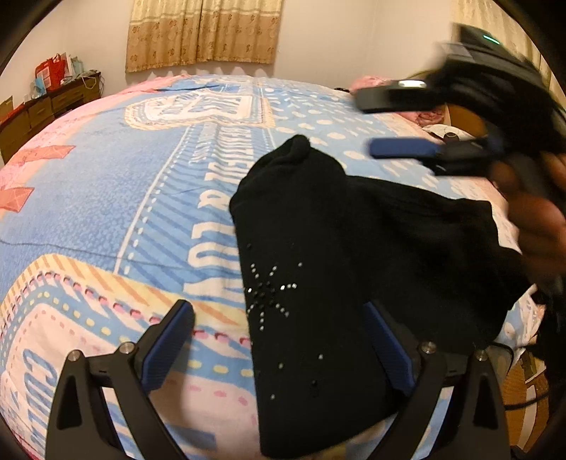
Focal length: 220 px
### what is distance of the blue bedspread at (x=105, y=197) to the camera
Approximately 15.2 cm.

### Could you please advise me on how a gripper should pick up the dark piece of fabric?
Pinch a raised fold of the fabric gently between the jaws and lift it slowly so it doesn't snag on the bedding.

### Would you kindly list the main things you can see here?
I can see a bed with a patterned cover, a crumpled dark cloth, black gripper jaws, curtains and a wooden piece of furniture with items on top.

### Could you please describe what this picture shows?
The picture shows a crumpled dark cloth lying on a colourful patterned bedspread, with black gripper parts in the foreground and curtains in the background.

